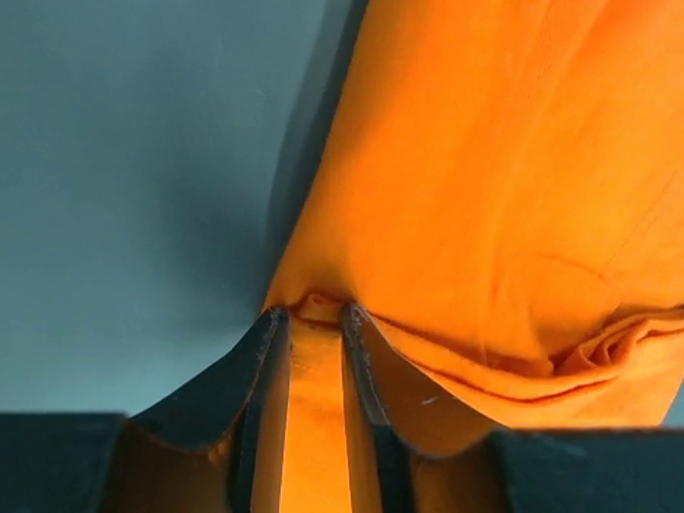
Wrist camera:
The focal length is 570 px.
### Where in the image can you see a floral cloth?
Floral cloth not found

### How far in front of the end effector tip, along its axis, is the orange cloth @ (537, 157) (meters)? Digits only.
0.032

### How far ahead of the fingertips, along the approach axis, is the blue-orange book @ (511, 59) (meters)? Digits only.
No blue-orange book in view

